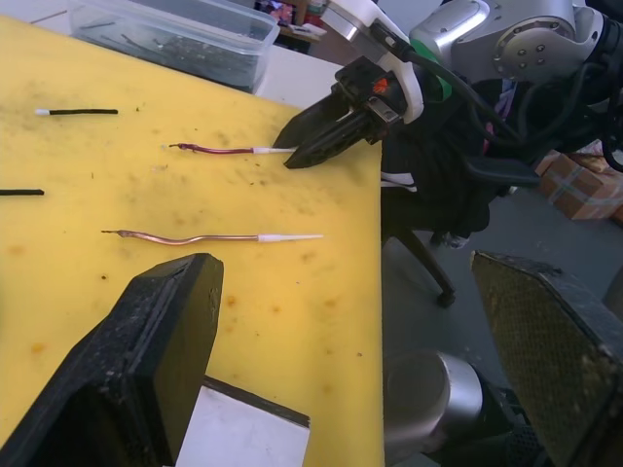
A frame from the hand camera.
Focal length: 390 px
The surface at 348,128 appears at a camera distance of 305 mm.
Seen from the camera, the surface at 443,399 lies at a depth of 328 mm.
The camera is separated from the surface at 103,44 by 391 mm.
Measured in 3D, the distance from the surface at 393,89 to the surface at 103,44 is 307 mm.
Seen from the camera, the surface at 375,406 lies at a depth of 180 mm.
